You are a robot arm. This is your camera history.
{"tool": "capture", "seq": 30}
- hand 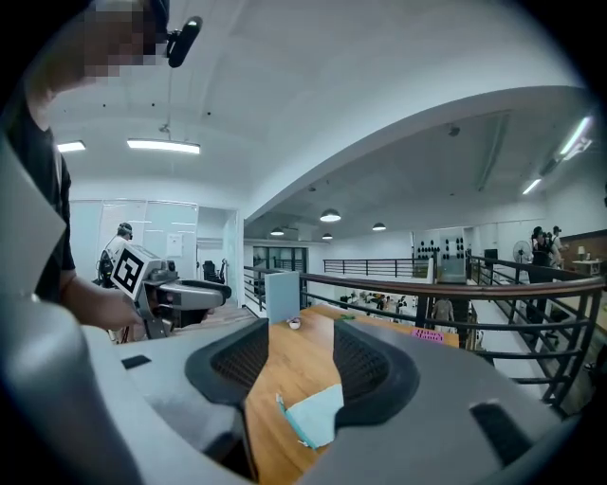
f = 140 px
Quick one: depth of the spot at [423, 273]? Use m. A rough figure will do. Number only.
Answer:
5.0
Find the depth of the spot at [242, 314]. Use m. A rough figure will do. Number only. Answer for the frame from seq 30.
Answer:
2.7
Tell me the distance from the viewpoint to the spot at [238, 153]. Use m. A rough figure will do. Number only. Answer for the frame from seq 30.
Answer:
2.8
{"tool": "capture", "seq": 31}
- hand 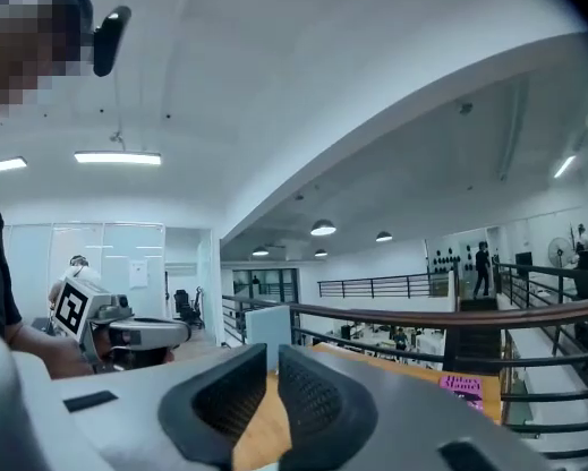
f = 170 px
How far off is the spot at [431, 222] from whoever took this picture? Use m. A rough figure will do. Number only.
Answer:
4.8
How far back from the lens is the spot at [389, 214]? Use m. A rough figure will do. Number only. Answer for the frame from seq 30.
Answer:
5.5
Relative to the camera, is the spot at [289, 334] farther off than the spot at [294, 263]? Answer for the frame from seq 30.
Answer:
No.
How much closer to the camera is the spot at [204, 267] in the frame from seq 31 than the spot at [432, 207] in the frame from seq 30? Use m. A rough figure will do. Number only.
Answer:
0.7
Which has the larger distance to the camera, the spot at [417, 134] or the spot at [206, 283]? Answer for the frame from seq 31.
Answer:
spot at [206, 283]
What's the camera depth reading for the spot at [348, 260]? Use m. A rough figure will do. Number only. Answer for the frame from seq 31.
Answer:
7.0
